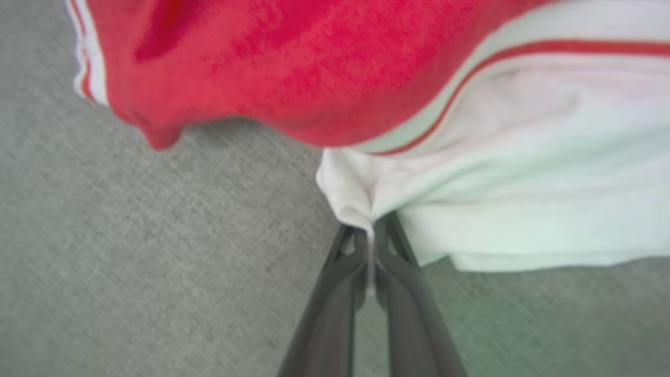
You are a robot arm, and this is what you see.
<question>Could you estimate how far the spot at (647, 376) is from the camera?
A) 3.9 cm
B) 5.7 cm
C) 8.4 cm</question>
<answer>C</answer>
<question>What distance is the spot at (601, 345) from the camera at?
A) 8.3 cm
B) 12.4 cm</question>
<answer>A</answer>
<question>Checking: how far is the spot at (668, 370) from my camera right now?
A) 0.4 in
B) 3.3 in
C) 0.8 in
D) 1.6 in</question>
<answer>B</answer>
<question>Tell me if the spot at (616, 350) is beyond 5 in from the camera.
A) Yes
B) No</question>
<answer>B</answer>
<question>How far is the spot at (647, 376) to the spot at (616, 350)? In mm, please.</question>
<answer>17 mm</answer>
